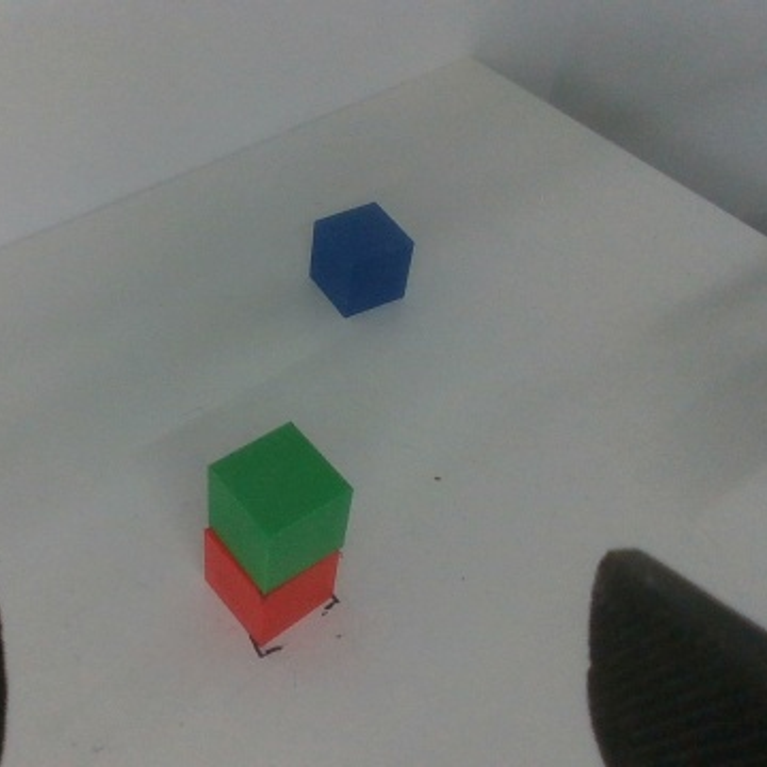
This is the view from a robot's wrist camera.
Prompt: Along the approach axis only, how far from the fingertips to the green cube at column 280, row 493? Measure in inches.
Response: roughly 12 inches

